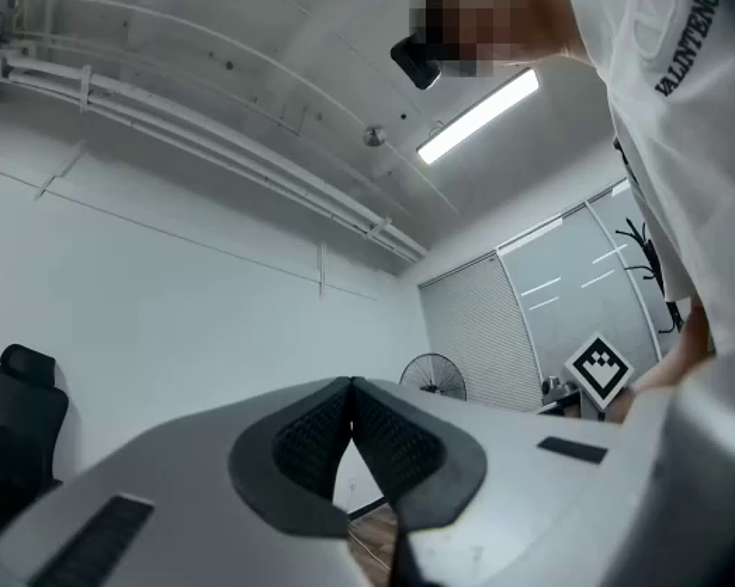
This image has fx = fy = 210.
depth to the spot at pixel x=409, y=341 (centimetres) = 267.8
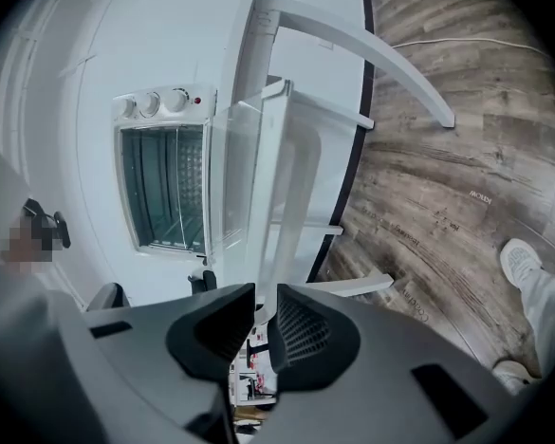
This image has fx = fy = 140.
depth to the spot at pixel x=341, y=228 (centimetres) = 98.8
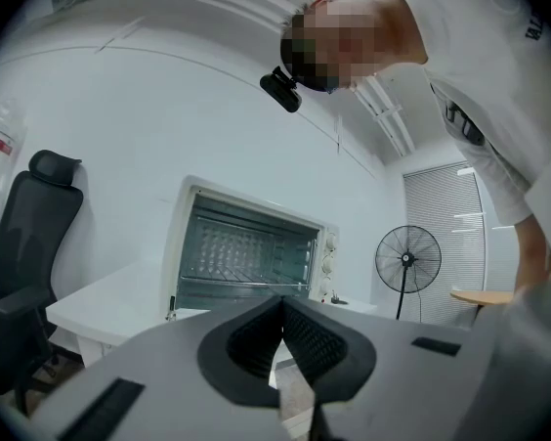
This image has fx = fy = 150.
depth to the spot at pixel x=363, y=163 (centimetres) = 173.9
